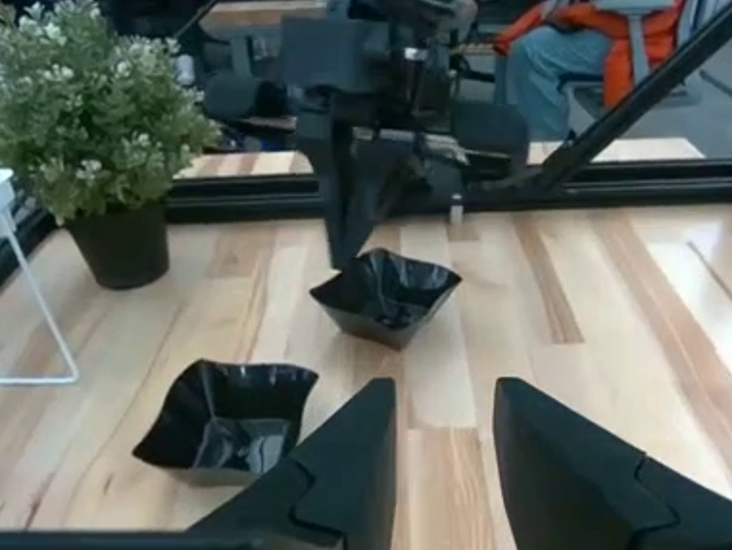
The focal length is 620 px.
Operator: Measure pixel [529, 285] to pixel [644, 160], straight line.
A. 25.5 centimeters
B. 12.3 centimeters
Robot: A
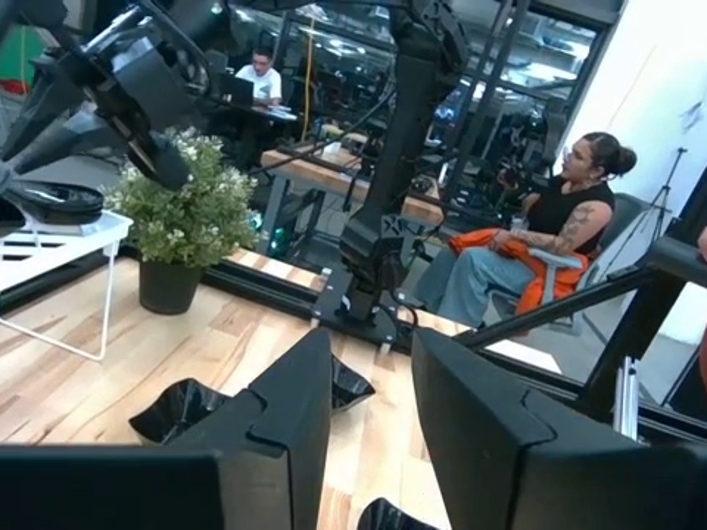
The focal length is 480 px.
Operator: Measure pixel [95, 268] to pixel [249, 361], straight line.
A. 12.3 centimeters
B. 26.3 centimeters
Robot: B
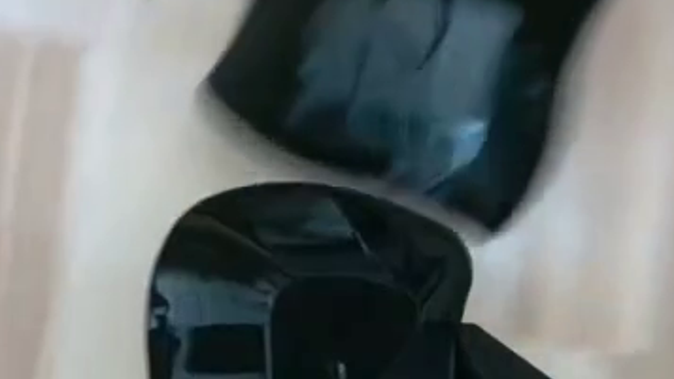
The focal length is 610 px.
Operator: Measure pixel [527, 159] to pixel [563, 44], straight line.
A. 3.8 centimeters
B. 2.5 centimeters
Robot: A
